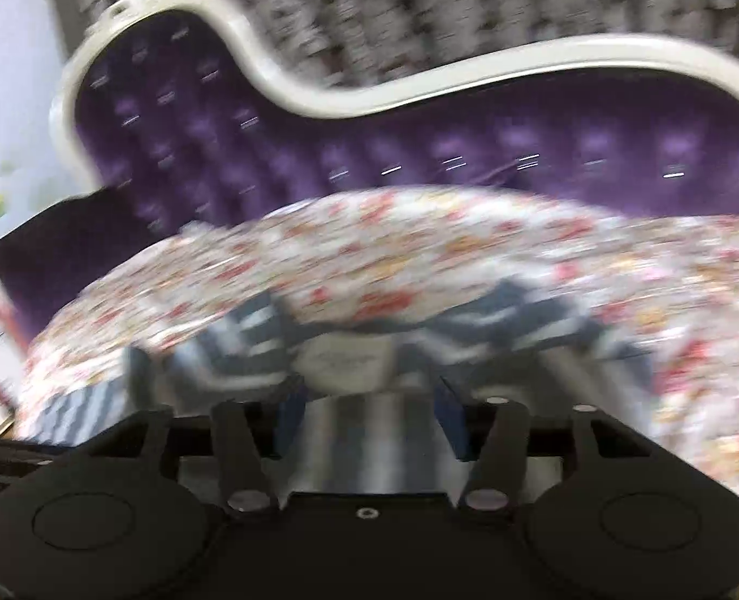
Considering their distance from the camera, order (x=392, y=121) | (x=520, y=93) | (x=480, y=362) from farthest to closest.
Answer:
(x=392, y=121) → (x=520, y=93) → (x=480, y=362)

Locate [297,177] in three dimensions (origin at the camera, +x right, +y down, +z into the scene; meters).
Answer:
(-0.116, -0.198, 0.625)

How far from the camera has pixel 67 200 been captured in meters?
0.624

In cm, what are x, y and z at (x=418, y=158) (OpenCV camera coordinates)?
(6.4, -18.6, 50.5)

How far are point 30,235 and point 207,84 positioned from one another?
44.6 cm

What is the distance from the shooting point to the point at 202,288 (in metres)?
0.478

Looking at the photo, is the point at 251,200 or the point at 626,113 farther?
the point at 251,200

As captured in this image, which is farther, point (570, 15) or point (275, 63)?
point (275, 63)

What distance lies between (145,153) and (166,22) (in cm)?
26.5

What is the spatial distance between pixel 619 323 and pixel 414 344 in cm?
15.4

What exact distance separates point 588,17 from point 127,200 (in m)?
0.822

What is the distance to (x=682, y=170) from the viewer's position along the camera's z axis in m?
0.323

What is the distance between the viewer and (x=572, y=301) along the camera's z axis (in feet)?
0.947

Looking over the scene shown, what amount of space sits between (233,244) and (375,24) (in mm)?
382

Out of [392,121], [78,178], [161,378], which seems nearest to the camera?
[161,378]

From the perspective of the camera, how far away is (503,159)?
0.438 metres

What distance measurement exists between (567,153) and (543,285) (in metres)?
0.188

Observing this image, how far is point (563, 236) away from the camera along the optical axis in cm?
37.0

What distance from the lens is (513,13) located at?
37.3 cm

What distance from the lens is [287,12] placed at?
497mm

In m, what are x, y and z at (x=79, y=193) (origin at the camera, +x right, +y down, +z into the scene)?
(-0.610, -0.220, 0.665)

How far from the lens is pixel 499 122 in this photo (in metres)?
0.423
